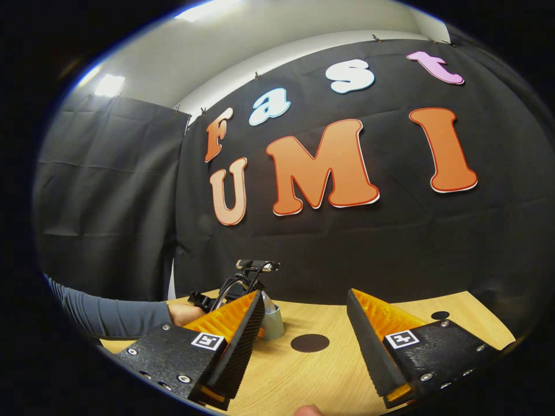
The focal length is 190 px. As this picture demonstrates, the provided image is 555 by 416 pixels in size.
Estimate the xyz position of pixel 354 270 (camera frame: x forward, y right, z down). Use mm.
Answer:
(473, 214, 202)

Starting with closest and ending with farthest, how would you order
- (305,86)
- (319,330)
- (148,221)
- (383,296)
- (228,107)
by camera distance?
(319,330), (383,296), (305,86), (148,221), (228,107)

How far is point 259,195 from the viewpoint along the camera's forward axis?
0.693 metres

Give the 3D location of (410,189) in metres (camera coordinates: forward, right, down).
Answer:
(0.379, 0.328, -0.058)

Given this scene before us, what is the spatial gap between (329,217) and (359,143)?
260mm

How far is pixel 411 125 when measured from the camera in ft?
1.189

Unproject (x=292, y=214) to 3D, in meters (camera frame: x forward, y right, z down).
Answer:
(0.597, 0.047, 0.022)

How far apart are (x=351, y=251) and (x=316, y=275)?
0.150m

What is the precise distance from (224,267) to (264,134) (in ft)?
2.285

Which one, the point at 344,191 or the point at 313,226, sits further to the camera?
the point at 313,226

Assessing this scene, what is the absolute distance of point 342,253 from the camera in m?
0.495

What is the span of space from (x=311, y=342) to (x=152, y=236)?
933 millimetres

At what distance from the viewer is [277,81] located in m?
0.726

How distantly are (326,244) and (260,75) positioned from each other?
3.614 feet

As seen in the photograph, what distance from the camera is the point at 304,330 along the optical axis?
1.243 feet

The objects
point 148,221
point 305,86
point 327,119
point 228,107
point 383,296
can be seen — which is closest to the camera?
point 383,296

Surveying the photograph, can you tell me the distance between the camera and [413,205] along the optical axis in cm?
37.6

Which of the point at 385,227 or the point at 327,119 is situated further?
the point at 327,119

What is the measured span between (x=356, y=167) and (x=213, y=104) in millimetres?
1280

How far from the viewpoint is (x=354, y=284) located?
46.9 centimetres

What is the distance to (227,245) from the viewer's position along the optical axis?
2.670 ft

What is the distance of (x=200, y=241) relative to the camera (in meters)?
0.923
